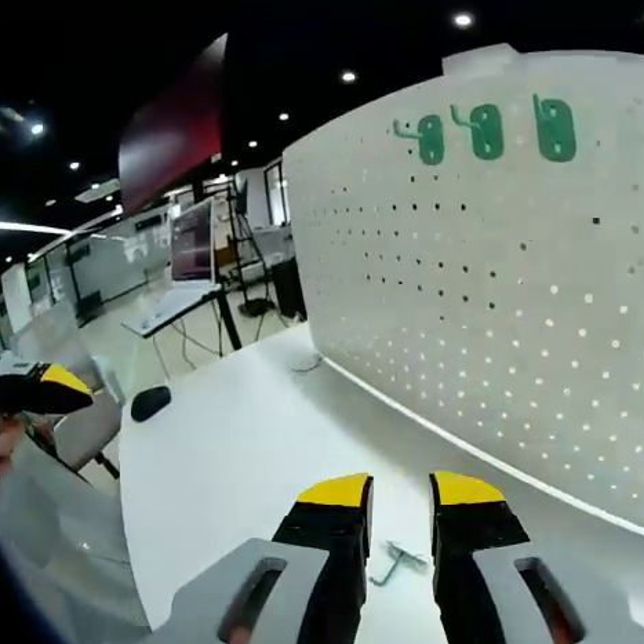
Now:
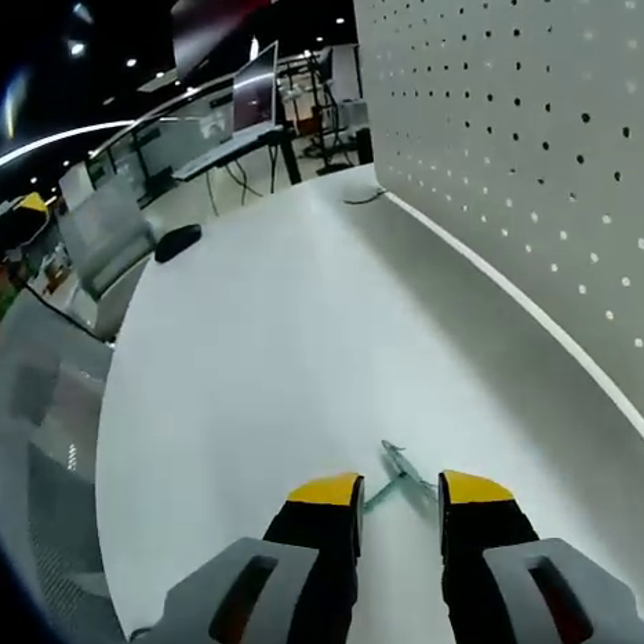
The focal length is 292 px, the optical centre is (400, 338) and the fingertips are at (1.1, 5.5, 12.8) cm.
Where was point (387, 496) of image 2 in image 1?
[395, 571]
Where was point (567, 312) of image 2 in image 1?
[491, 435]
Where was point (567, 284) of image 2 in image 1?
[492, 416]
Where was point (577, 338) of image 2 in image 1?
[500, 458]
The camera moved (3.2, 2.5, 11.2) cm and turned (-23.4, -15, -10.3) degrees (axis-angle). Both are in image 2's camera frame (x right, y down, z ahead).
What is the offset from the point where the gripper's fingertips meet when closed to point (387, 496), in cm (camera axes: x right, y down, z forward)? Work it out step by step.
In image 1: (395, 571)
Lens distortion: too large to triangulate
Depth by eye ~ 13.8 cm
Right of the camera ~ -0.7 cm
Down from the camera ~ 8.3 cm
From the fingertips = (right, down, depth) - fingertips = (-0.7, 8.3, 13.8) - (1.1, 5.5, 12.8) = (-1.8, 2.8, 1.0) cm
If I closed now, would that point be between the fingertips? no
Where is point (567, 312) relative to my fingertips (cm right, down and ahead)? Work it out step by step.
In image 1: (491, 435)
Lens distortion: too large to triangulate
Depth by eye ~ 17.8 cm
Right of the camera ~ 11.5 cm
Down from the camera ~ -1.8 cm
From the fingertips = (right, down, depth) - fingertips = (11.5, -1.8, 17.8) - (1.1, 5.5, 12.8) = (10.4, -7.3, 5.0) cm
If I closed now, would that point be between the fingertips? no
